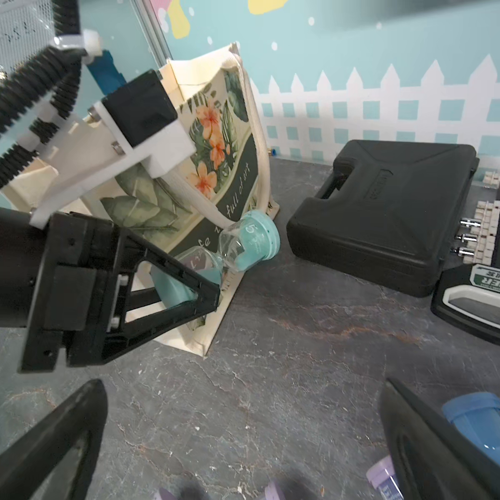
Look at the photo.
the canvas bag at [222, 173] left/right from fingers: Left by 2.8 centimeters
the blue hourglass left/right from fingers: Right by 18.5 centimeters
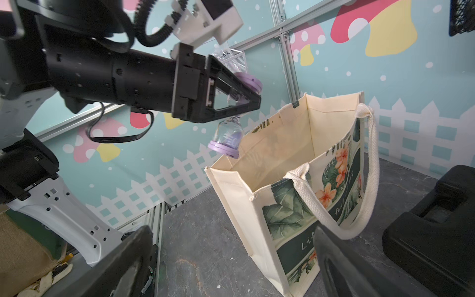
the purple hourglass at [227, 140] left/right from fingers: Left by 1.0 centimeters
